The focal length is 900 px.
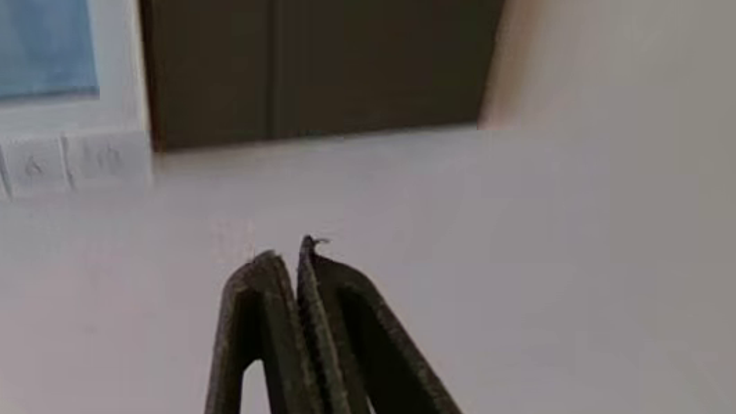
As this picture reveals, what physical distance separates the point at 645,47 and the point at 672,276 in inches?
2.93

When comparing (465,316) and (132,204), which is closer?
(132,204)

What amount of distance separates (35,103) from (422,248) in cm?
11.4

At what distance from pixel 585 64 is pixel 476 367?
9.8cm

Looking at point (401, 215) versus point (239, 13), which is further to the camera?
point (401, 215)

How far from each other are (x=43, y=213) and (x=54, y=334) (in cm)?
3.8

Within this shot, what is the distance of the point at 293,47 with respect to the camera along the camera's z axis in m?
0.209

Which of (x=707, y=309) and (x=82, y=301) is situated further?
(x=707, y=309)

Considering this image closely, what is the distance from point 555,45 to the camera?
232mm

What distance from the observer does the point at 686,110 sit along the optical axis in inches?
9.95

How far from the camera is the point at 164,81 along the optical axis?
0.202m

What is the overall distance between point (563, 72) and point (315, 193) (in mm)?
66

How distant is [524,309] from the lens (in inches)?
10.87

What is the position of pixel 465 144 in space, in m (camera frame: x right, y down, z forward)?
(0.023, -0.015, 0.240)

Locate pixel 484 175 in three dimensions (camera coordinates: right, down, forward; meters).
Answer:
(0.029, -0.007, 0.247)

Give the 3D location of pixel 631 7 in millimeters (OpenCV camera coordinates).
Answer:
(59, -45, 233)

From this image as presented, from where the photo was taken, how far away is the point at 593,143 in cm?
25.0

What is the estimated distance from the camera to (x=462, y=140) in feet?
0.786

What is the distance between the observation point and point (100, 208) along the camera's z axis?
0.718ft

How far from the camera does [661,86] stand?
24.7cm
